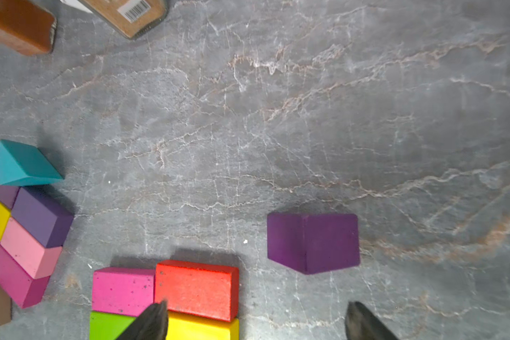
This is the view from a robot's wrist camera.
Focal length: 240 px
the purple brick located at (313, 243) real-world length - 56 millimeters
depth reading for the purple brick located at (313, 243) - 129 millimeters
